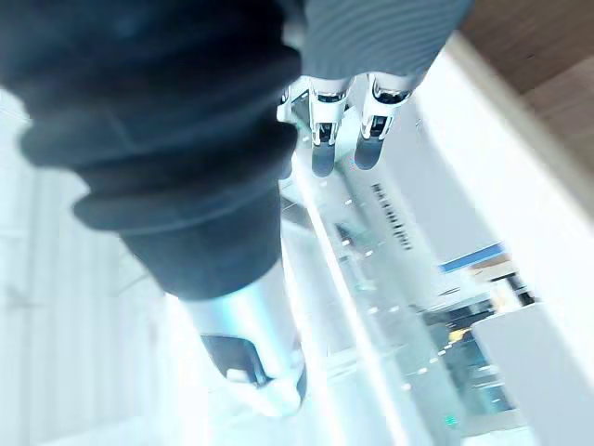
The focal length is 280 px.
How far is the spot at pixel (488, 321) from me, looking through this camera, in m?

About 1.015 meters

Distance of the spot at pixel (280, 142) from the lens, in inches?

About 2.8 inches

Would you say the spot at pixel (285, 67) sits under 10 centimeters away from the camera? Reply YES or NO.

YES

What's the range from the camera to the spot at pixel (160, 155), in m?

About 0.061 meters

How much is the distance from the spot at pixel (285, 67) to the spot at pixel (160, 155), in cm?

About 3.3 centimeters

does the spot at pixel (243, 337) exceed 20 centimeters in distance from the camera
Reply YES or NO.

NO

